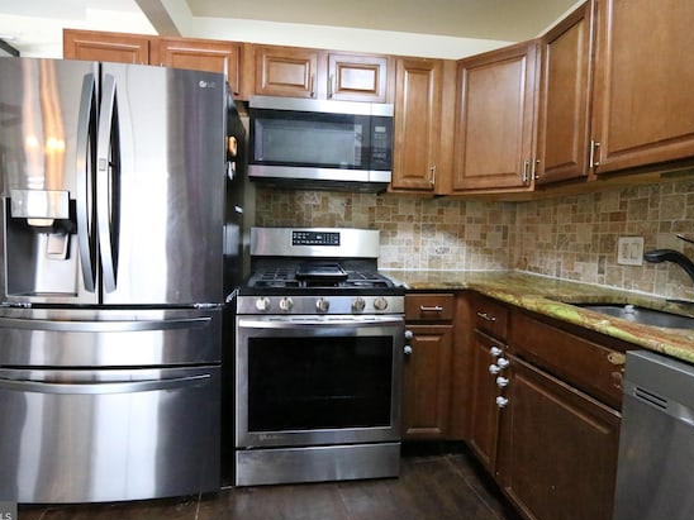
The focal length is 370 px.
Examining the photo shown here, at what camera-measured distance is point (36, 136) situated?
4.42 feet

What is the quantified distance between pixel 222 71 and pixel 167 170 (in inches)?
30.9

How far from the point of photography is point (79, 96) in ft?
4.43

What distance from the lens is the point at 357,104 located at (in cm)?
194

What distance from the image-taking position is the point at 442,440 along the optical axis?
2032 mm

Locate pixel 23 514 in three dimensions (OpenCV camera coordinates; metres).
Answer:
(-1.31, 1.03, 1.44)

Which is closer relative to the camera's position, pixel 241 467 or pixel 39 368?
pixel 39 368

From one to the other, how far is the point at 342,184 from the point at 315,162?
20cm

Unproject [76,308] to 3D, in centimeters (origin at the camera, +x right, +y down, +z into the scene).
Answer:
(-106, 19, 140)

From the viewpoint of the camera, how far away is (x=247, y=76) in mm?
1912

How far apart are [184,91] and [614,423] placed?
5.93ft

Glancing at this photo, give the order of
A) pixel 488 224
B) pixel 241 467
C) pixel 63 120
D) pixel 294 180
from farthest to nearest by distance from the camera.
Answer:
pixel 488 224
pixel 294 180
pixel 241 467
pixel 63 120

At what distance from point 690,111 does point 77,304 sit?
7.08 ft

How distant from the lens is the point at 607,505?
104 centimetres

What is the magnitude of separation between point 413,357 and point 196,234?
119 cm

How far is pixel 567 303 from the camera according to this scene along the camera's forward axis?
1.52 metres

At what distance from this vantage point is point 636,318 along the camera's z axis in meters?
1.42

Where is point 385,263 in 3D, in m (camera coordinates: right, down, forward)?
(0.25, 0.02, 2.40)

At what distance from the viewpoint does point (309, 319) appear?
65.4 inches

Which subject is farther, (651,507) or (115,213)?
(115,213)

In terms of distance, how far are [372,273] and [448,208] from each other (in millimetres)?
724

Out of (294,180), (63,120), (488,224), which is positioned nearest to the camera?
(63,120)

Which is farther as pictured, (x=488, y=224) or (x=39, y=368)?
(x=488, y=224)
